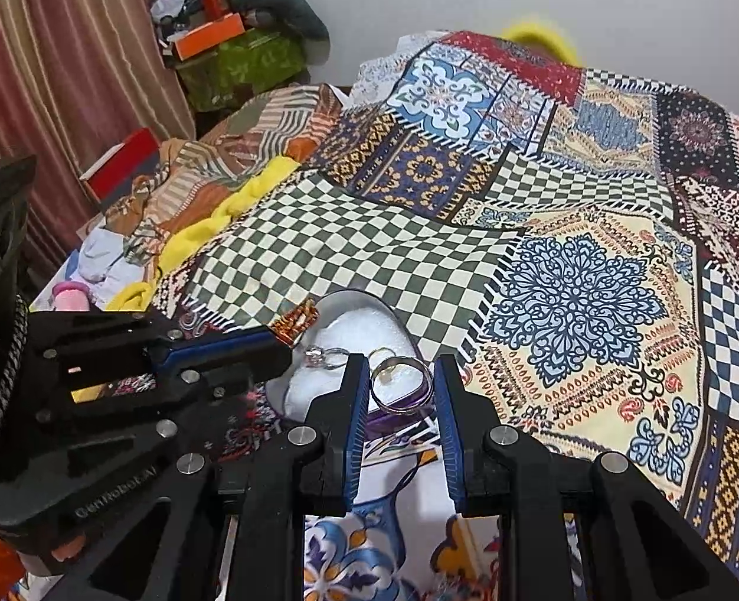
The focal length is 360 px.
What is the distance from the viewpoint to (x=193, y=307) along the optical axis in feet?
1.026

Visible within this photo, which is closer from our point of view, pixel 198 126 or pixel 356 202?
pixel 356 202

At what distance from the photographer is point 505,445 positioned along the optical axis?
7.4cm

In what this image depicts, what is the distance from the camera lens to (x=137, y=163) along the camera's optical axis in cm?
92.7

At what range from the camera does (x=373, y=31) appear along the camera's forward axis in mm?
1170

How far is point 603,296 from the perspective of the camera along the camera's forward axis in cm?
21.8

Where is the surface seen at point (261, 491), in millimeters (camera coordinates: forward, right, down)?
(63, -22, 38)

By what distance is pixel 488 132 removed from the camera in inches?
15.51

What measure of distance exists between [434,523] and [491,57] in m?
0.590

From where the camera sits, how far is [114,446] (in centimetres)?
8.6

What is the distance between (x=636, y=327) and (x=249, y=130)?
39.40 inches

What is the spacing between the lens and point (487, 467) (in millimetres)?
72

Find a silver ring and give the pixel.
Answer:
(405,386)

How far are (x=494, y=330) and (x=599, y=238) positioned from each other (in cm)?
13.0

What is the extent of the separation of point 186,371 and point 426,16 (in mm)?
1406

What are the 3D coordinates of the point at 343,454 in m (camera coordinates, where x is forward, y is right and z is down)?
(0.077, -0.006, 0.035)

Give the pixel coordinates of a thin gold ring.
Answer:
(382, 356)

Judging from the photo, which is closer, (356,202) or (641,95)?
(356,202)

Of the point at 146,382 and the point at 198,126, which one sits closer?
the point at 146,382
